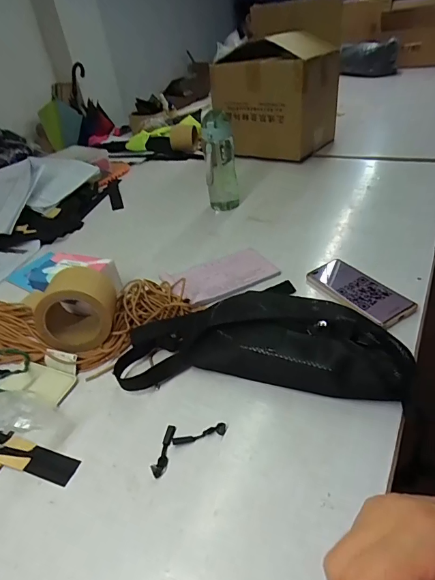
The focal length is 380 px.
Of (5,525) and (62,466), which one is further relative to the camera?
(62,466)

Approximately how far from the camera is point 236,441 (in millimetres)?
435

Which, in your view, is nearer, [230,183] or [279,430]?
[279,430]

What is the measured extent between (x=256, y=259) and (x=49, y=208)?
1.770 ft

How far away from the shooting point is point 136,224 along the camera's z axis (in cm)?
93.6

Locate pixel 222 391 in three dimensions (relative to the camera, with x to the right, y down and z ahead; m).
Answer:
(0.007, 0.131, 0.496)

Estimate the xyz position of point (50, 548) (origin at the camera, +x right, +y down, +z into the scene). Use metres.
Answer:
(-0.162, 0.251, 0.370)

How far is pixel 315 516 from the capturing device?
365 millimetres

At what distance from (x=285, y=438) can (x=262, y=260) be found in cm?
36.3

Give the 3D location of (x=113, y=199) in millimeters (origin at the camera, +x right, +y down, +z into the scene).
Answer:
(-277, -240, 1016)

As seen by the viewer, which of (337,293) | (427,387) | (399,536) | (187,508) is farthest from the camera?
(427,387)

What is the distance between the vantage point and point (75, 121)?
2141 mm

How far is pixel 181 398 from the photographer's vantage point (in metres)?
0.489

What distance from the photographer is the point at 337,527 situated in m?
0.354

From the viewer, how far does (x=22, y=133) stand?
2.360 m

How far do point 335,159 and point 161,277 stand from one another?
2.320 feet

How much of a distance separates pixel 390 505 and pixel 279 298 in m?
0.362

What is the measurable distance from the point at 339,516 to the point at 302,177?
0.948m

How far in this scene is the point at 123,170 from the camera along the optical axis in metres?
1.175

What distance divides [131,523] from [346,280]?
45.3cm

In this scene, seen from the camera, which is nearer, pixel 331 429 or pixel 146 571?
pixel 146 571

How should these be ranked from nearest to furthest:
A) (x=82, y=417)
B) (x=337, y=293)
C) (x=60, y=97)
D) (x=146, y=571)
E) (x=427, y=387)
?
(x=146, y=571) → (x=82, y=417) → (x=337, y=293) → (x=427, y=387) → (x=60, y=97)

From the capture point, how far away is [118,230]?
36.02 inches
